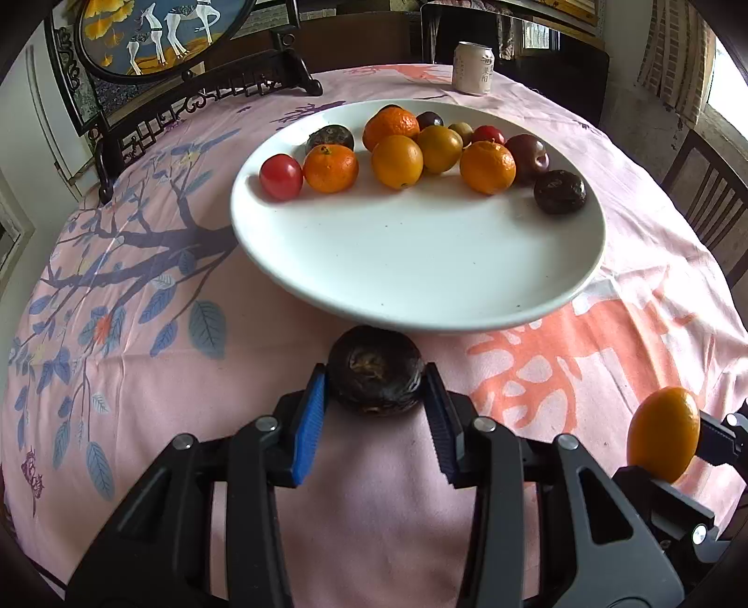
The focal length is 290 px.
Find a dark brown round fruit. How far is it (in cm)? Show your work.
Location: (375, 368)
Opposite edges: (328, 363), (420, 378)
Apparent size = sqrt((420 - 328)^2 + (378 - 363)^2) = 93 px
Actual size ≈ 3.7 cm
Distance = focal length * actual size / apparent size = 290 * 3.7 / 93 = 11.5 cm
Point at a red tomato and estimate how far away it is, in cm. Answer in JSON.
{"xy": [281, 176], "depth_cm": 16.9}
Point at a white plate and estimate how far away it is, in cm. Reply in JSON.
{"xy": [432, 256], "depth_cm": 15.8}
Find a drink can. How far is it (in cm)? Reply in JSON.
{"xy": [471, 72], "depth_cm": 32.2}
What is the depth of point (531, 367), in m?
0.125
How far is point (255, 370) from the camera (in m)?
0.130
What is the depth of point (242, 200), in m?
0.154
